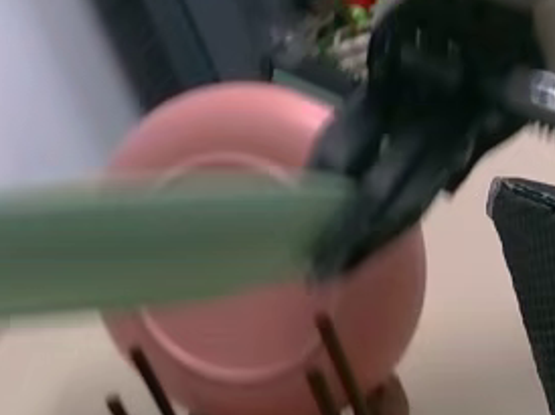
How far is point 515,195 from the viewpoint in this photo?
10.1 centimetres

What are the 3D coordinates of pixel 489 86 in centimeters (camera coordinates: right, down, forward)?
(6.9, -4.1, 27.8)

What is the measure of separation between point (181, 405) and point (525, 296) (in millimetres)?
370

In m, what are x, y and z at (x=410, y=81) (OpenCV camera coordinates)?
(0.045, -0.044, 0.283)

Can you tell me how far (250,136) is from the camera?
0.39 m

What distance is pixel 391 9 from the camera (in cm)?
27.8

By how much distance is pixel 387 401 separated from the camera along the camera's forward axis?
16.97 inches

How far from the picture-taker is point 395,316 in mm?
405

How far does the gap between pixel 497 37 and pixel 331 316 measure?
0.545 ft

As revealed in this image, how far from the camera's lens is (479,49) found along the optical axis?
0.28 meters

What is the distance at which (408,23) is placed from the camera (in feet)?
0.91

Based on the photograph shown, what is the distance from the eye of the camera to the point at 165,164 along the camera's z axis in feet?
1.33

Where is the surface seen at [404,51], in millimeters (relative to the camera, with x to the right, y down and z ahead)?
(43, -54, 282)

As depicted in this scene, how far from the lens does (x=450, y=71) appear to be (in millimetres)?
279
